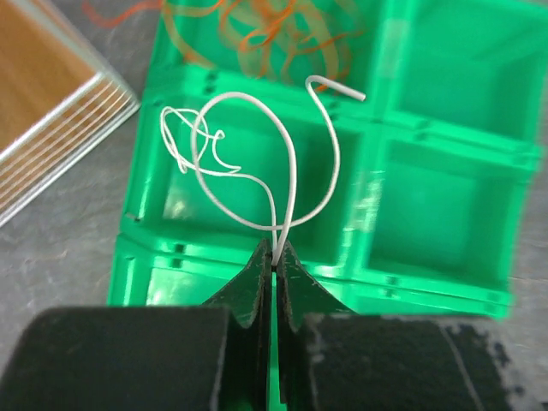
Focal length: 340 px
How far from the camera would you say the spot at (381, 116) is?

Roughly 24.7 centimetres from the viewpoint.

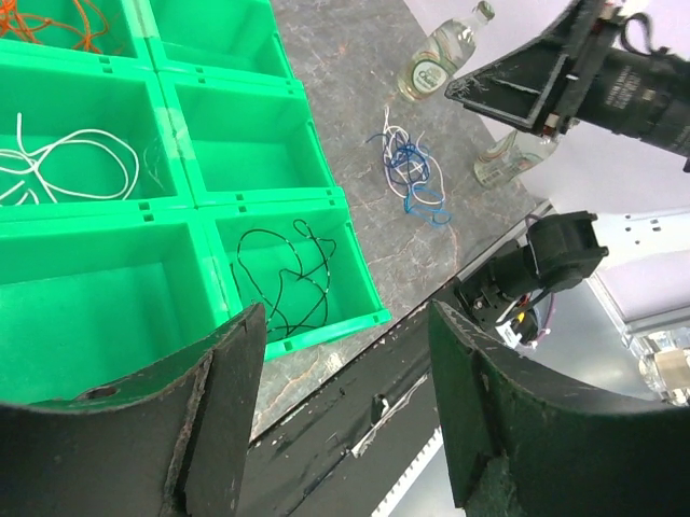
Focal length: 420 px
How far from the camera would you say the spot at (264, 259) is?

Roughly 41.1 centimetres from the viewpoint.

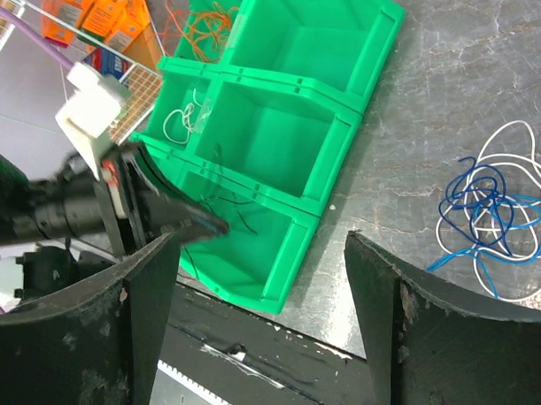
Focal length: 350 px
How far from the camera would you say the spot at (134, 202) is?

Roughly 29.4 centimetres from the viewpoint.

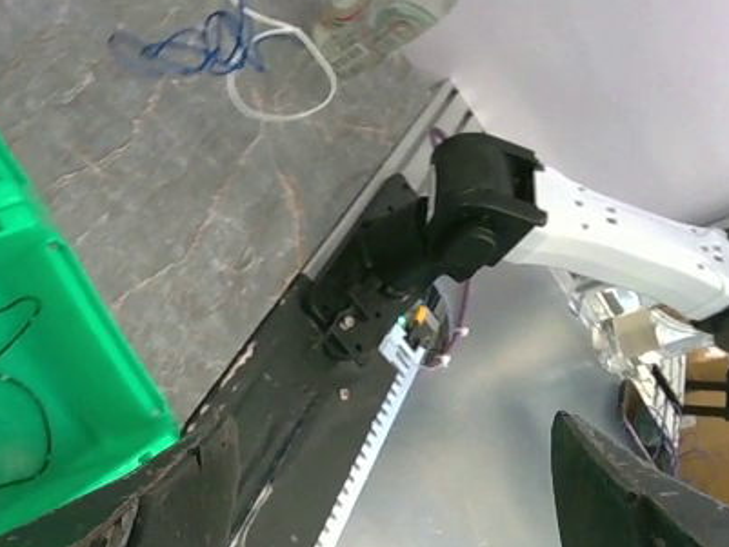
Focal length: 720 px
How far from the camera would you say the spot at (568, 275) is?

Roughly 86.8 centimetres from the viewpoint.

